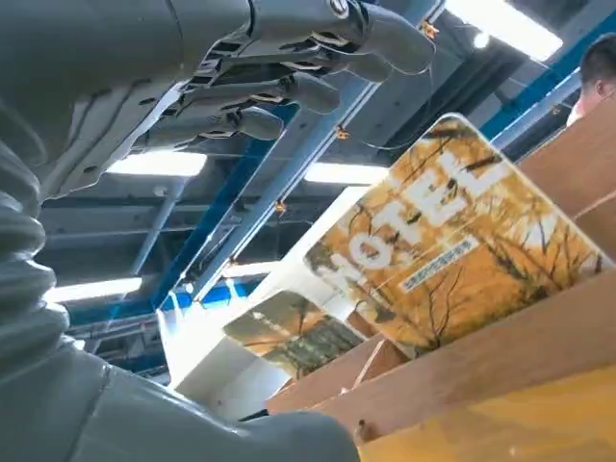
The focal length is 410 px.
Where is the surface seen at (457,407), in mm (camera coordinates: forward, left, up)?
(94, -35, -41)

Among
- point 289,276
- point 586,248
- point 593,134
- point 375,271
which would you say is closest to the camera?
point 586,248

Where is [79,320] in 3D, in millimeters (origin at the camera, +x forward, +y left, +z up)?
(4093, 2187, -866)

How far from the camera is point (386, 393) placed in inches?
4.42

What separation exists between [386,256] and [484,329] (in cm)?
2.6

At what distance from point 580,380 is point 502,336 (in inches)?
0.63

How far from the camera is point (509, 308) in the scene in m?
0.08

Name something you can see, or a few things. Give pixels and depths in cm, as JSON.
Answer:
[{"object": "wooden card box", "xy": [596, 308], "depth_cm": 6.9}, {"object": "yellow-orange card printed HOTEL", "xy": [450, 241], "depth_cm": 8.0}]

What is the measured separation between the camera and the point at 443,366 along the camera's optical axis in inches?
3.80

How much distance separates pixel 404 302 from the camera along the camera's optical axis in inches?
3.76

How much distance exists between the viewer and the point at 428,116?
3.36 meters

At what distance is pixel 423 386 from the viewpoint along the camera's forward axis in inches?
4.02

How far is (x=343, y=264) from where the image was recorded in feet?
0.32

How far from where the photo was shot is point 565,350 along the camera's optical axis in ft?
0.24

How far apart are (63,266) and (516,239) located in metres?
3.90

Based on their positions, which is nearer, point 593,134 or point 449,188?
point 449,188

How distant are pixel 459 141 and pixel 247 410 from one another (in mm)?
930

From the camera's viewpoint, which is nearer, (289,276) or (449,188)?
(449,188)
